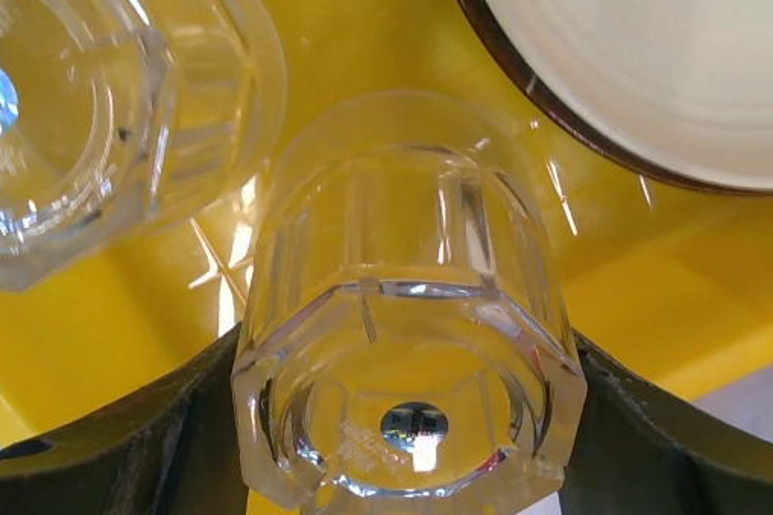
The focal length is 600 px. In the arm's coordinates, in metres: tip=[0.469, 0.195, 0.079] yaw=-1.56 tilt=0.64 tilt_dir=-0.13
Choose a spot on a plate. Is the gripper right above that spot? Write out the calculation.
Plate: pixel (714, 34)
Going straight down, the gripper lands at: (410, 333)
Offset right in the picture ~ 0.092 m
Offset up in the picture ~ 0.076 m
Picture right, in the arm's axes = (cos(yaw), sin(yaw)) = (cos(-1.56), sin(-1.56)) = (0.011, -1.000)
Picture up, in the arm's axes = (-sin(yaw), cos(yaw)) = (1.000, 0.011)
Move = offset right * picture right + offset up * picture up = 0.092 * (0.011, -1.000) + 0.076 * (1.000, 0.011) = (0.077, -0.091) m
Goal = tip + move = (0.469, 0.195) + (0.077, -0.091) = (0.546, 0.104) m
Length of the move = sqrt(0.077**2 + (-0.091)**2) = 0.119 m
Lined up (within 0.02 m)? 0.119 >= 0.02, so no
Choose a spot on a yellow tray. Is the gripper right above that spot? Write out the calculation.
Yellow tray: pixel (700, 289)
Going straight down, the gripper lands at: (410, 333)
Offset right in the picture ~ 0.089 m
Offset up in the picture ~ 0.002 m
Picture right, in the arm's axes = (cos(yaw), sin(yaw)) = (cos(-1.56), sin(-1.56)) = (0.011, -1.000)
Picture up, in the arm's axes = (-sin(yaw), cos(yaw)) = (1.000, 0.011)
Move = offset right * picture right + offset up * picture up = 0.089 * (0.011, -1.000) + 0.002 * (1.000, 0.011) = (0.003, -0.089) m
Goal = tip + move = (0.469, 0.195) + (0.003, -0.089) = (0.472, 0.106) m
Length of the move = sqrt(0.003**2 + (-0.089)**2) = 0.089 m
Lined up (within 0.02 m)? 0.089 >= 0.02, so no
